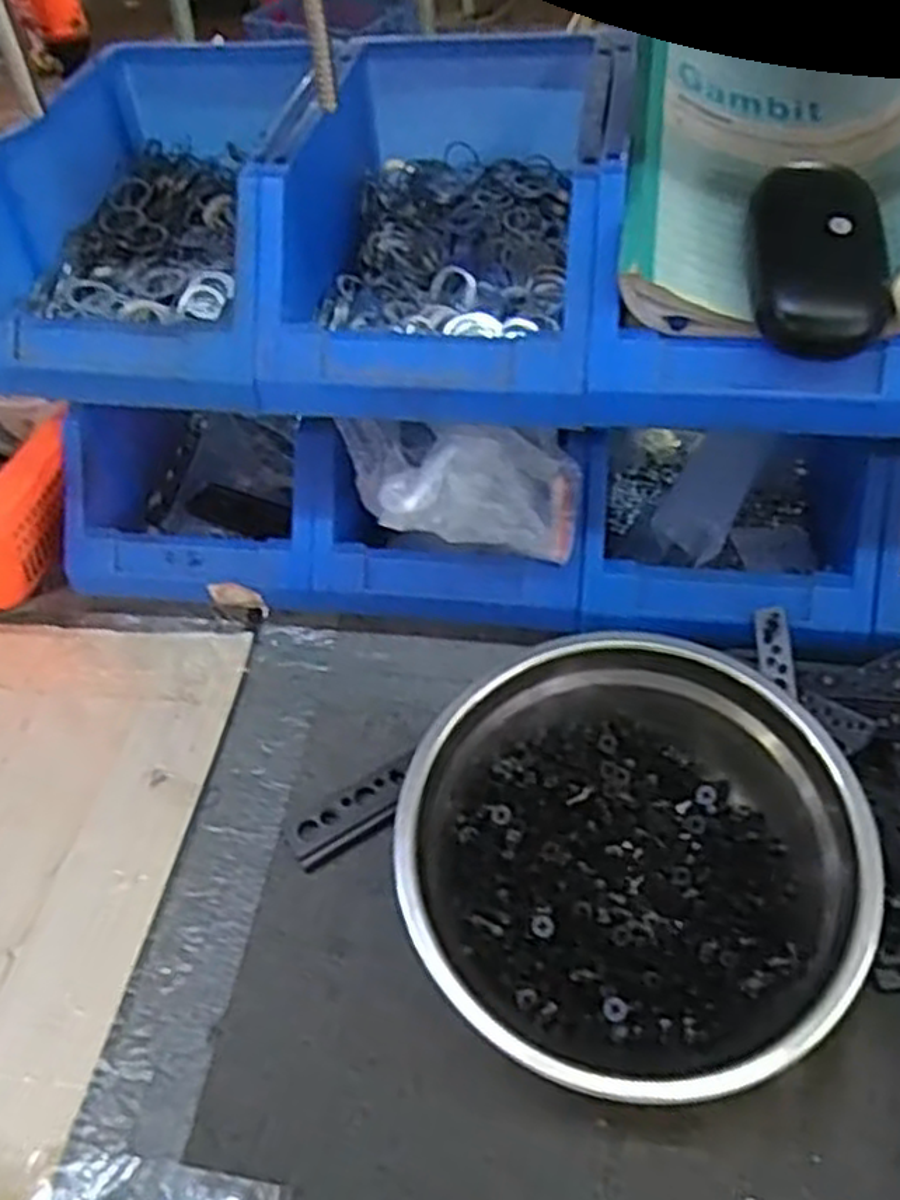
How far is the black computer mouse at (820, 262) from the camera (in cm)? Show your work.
Endpoints: (822, 165), (822, 360)
Real size ≈ 8.3 cm
Apparent size = 360 − 165 = 195 px
Focal length ≈ 930 px
Depth = focal length × real size ÷ apparent size = 930 × 8.3 ÷ 195 = 39.6 cm
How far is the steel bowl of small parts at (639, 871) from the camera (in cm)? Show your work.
Endpoints: (393, 868), (884, 868)
Real size ≈ 21.7 cm
Apparent size = 884 − 393 = 491 px
Depth = focal length × real size ÷ apparent size = 930 × 21.7 ÷ 491 = 41.1 cm
